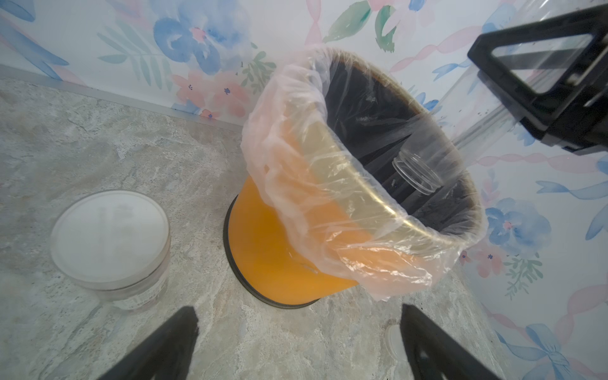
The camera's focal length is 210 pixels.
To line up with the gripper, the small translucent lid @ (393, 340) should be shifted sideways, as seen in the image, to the left.
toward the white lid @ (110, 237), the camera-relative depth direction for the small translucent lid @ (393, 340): closer
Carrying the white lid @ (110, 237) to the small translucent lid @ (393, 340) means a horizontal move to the right in the frame.
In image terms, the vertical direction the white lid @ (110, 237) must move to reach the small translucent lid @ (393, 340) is down.
